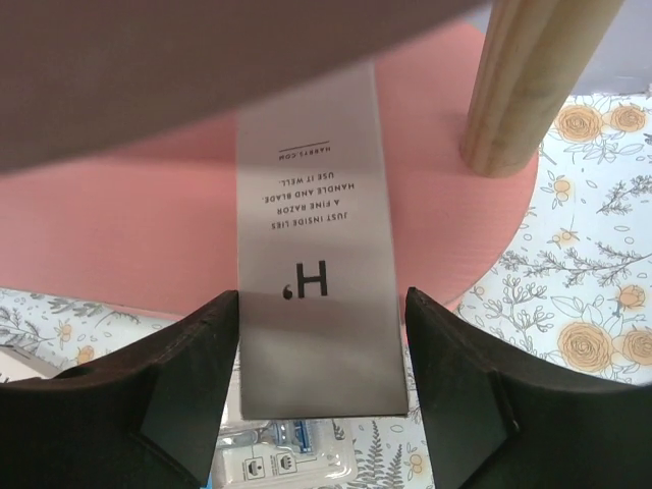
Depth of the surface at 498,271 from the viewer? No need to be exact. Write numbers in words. thirty-four centimetres
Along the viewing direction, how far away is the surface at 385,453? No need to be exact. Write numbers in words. thirty-two centimetres
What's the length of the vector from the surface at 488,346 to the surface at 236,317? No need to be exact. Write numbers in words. nine centimetres
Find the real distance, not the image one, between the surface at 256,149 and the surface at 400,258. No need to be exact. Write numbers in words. seven centimetres
